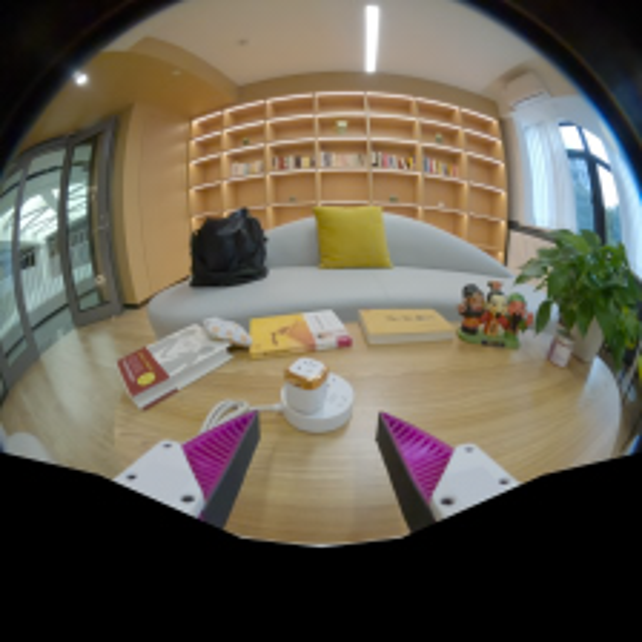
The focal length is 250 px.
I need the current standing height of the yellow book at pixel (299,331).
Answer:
~20 mm.
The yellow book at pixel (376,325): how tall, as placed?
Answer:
~26 mm.
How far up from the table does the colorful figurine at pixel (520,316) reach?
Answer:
~108 mm.
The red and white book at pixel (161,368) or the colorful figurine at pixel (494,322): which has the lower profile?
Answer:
The red and white book.
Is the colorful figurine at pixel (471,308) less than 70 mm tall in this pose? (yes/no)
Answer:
No.
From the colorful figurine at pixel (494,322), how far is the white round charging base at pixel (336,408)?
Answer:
~430 mm.
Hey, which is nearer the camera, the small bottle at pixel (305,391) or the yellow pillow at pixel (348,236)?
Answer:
The small bottle.
